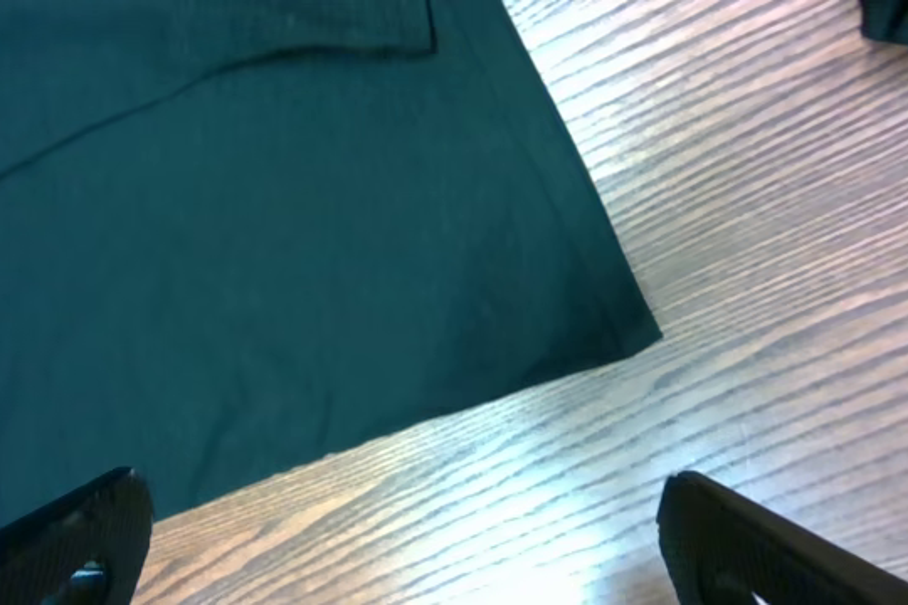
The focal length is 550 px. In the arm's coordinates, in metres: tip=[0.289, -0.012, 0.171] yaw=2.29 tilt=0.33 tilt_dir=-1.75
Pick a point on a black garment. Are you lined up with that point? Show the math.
Black garment: at (237, 217)
Going straight down, the gripper lands at: (482, 309)
Offset right in the picture ≈ -0.131 m
Offset up in the picture ≈ 0.043 m
Picture right, in the arm's axes = (cos(yaw), sin(yaw)) = (cos(2.29), sin(2.29)) = (-0.659, 0.752)
Picture up, in the arm's axes = (-sin(yaw), cos(yaw)) = (-0.752, -0.659)
Move = offset right × picture right + offset up × picture up = -0.131 × (-0.659, 0.752) + 0.043 × (-0.752, -0.659) = (0.054, -0.127) m
Target = tip + move = (0.289, -0.012) + (0.054, -0.127) = (0.343, -0.139) m
Length of the move = √(0.054² + (-0.127)²) = 0.138 m
Lined up (within 0.02 m)? 0.138 ≥ 0.02, so no
